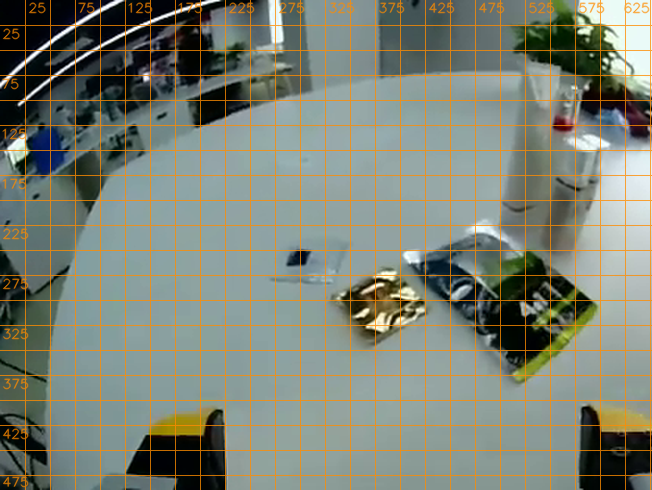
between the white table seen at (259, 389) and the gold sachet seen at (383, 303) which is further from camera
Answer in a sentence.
Checking the white table seen at (259, 389) against the gold sachet seen at (383, 303), the farther from the camera turns out to be the gold sachet.

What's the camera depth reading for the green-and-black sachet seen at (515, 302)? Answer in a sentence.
Along the camera's viewing axis, the green-and-black sachet seen at (515, 302) is 22.8 cm out.

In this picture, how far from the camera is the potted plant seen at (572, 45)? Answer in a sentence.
The range from the camera to the potted plant seen at (572, 45) is 56.0 cm.

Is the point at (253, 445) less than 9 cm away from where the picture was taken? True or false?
false

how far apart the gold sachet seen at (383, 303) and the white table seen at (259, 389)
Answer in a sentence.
Taking depth into account, the gold sachet seen at (383, 303) and the white table seen at (259, 389) are 12.5 cm apart.

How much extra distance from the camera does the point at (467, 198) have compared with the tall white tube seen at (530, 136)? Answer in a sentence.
The point at (467, 198) sits deeper in the scene than the tall white tube seen at (530, 136), by 13.3 cm.

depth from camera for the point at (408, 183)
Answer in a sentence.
The scene depth at the point at (408, 183) is 40.7 cm.

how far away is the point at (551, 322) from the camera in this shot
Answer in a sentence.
The distance between the camera and the point at (551, 322) comes out to 20.4 cm.

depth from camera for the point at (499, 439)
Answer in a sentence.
In camera coordinates, the point at (499, 439) has a depth of 15.1 cm.

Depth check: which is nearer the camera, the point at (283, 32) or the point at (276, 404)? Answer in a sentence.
Between the point at (283, 32) and the point at (276, 404), the lens is nearest to the point at (276, 404).

